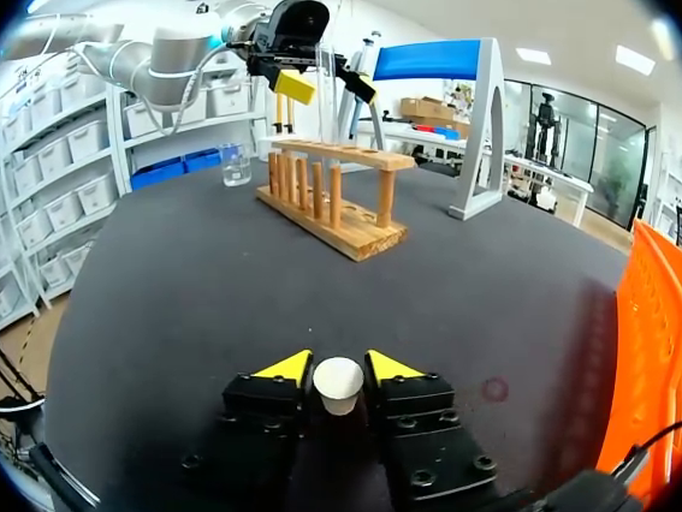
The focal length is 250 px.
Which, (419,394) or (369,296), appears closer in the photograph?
(419,394)

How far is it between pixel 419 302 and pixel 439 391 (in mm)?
106

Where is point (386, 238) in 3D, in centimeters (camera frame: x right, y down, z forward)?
(4.3, -1.7, 23.6)

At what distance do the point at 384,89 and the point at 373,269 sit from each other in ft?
11.341

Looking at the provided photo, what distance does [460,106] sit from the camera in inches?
148.27

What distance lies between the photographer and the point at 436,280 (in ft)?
0.640

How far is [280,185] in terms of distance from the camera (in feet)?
1.056

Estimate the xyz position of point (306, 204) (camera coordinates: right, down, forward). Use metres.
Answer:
(-0.040, -0.059, 0.286)

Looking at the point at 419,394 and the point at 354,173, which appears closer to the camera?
the point at 419,394

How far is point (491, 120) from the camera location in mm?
308

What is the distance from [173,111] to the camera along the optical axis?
0.998 ft

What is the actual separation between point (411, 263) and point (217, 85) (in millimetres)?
1855

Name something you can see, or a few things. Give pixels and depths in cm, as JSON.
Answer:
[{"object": "stopper", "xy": [338, 387], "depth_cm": 9.1}]

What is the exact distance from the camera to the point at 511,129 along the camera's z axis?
162.54 inches

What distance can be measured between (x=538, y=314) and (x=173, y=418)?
25.5 centimetres

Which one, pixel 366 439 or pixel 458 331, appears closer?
pixel 366 439

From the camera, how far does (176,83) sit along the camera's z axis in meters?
0.263

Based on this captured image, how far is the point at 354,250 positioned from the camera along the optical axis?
0.219 metres
